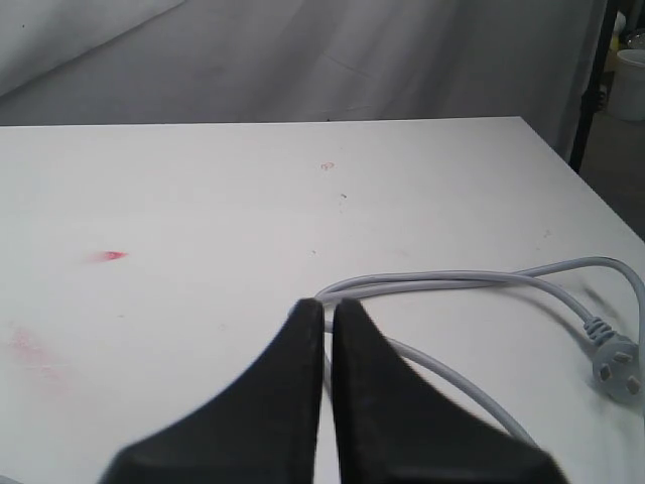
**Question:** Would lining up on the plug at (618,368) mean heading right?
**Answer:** Yes.

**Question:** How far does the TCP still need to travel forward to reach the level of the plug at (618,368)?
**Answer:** About 6.1 in.

